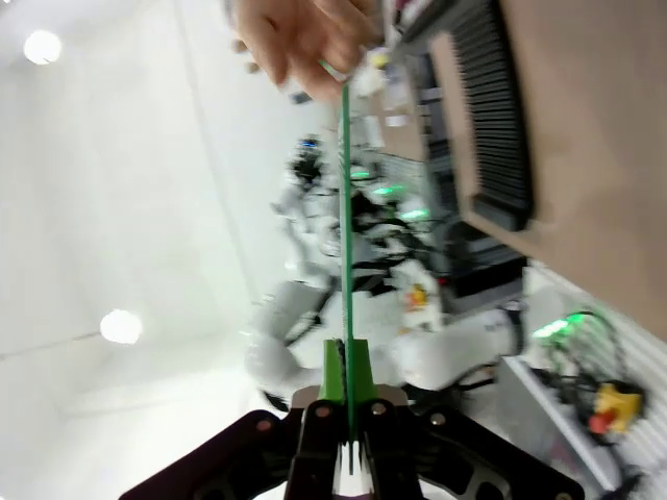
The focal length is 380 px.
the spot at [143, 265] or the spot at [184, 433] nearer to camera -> The spot at [184, 433]
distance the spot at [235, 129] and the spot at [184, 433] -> 12.7 ft
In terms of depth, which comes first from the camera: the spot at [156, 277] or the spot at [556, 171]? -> The spot at [556, 171]
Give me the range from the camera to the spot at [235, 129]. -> 15.5 ft
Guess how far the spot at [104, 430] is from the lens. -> 12.3 ft
